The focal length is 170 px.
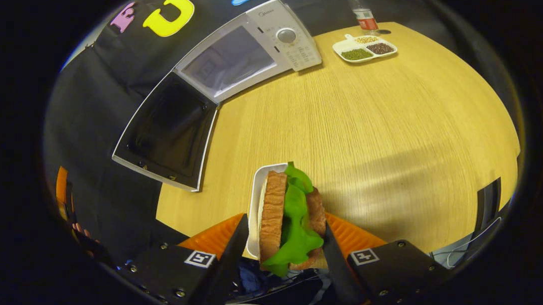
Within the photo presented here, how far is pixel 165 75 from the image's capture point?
68.4cm

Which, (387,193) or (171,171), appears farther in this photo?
(171,171)

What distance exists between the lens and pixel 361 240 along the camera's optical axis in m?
0.082

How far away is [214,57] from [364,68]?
440mm

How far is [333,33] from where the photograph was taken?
0.418 metres

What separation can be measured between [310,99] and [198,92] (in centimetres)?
36.8

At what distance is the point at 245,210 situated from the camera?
0.891ft

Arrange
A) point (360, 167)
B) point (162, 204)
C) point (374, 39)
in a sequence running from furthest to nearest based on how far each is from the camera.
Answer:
point (162, 204) > point (374, 39) > point (360, 167)

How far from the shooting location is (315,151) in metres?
0.253

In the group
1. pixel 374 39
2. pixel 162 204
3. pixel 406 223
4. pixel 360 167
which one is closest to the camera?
pixel 406 223

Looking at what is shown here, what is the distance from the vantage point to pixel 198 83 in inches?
17.63

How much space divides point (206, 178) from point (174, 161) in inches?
3.75

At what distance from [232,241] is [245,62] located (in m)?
0.532

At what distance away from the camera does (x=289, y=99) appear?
13.73 inches

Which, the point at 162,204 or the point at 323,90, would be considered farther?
the point at 162,204

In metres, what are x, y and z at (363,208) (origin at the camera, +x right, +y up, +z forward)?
(0.117, -0.084, 0.173)

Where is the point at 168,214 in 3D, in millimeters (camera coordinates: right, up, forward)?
(-343, -235, 416)

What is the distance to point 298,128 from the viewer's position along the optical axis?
0.963 ft

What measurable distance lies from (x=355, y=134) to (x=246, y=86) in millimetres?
365

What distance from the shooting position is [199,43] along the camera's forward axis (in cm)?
30.0

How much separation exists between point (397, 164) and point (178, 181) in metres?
0.410

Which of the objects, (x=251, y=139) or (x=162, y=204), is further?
(x=162, y=204)

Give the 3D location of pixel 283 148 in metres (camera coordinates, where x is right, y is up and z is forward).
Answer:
(0.021, 0.008, 0.293)
